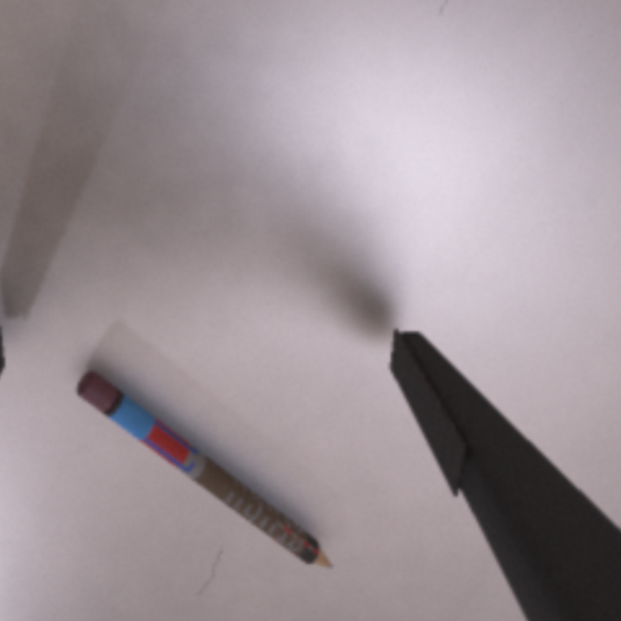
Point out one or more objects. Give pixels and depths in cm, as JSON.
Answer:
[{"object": "pen", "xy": [200, 467], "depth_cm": 17.1}]

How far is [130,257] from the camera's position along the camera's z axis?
136 millimetres

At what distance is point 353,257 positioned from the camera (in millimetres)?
150

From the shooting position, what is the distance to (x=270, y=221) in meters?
0.139

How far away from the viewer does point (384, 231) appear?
0.148m

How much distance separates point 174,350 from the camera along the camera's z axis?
0.509ft
